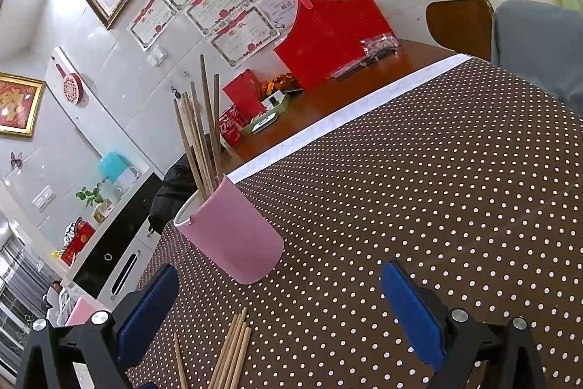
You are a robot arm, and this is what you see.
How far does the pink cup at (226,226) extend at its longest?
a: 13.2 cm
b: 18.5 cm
a
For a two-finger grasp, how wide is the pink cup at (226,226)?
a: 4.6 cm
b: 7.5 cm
b
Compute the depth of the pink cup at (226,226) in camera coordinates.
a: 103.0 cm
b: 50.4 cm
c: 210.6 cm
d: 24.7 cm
d
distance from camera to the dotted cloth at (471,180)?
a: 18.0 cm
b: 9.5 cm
a
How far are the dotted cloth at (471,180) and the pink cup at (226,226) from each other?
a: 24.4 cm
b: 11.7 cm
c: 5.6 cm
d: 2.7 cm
a
